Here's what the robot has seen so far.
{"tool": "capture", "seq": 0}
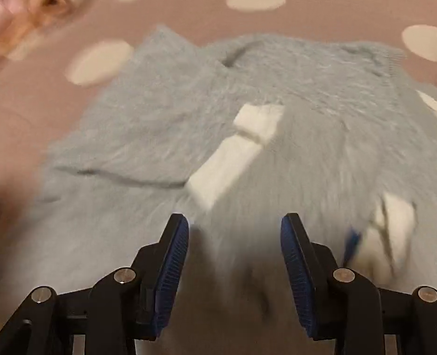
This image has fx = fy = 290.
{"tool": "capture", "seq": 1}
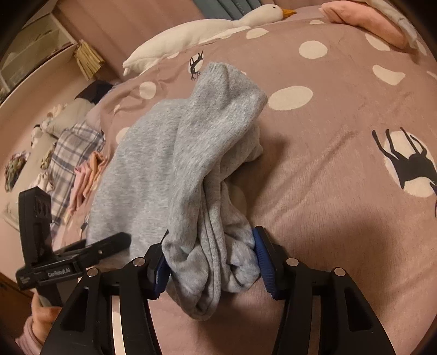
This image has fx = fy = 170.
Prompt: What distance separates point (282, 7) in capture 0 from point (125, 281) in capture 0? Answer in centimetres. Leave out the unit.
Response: 28.4

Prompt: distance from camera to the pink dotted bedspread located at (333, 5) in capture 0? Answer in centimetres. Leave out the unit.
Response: 23.9

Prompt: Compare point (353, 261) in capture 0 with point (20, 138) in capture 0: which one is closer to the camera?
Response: point (353, 261) in capture 0

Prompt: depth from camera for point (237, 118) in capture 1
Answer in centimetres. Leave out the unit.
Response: 9.0

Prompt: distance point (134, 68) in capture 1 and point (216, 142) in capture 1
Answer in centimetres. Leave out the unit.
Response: 69.8

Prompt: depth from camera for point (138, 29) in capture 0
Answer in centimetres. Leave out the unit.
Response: 26.7

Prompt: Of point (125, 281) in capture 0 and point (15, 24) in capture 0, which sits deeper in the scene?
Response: point (15, 24) in capture 0

